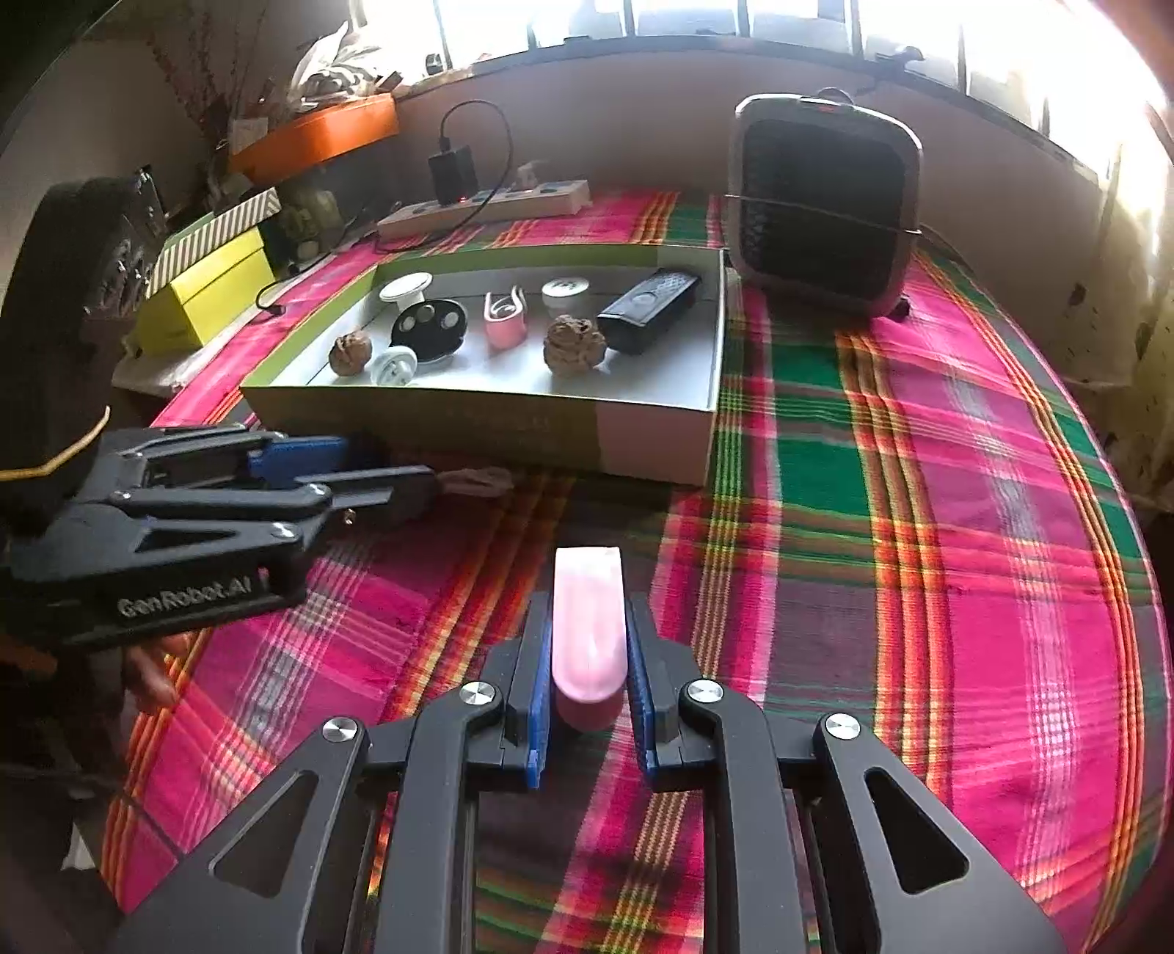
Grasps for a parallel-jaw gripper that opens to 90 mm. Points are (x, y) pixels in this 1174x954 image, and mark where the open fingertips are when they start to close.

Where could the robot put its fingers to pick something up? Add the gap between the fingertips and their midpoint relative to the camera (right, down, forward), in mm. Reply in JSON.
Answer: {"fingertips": [[528, 363], [631, 369]], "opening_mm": 50, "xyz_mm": [-3, -59, 204]}

